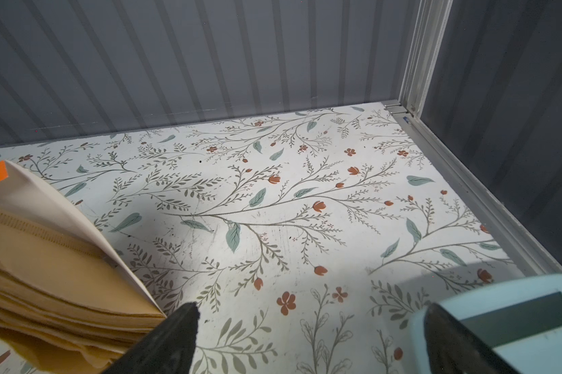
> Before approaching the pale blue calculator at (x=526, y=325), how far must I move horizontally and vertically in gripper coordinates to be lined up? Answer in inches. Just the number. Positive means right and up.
[5.4, -2.0]
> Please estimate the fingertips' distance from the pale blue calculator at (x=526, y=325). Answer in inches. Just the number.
5.9
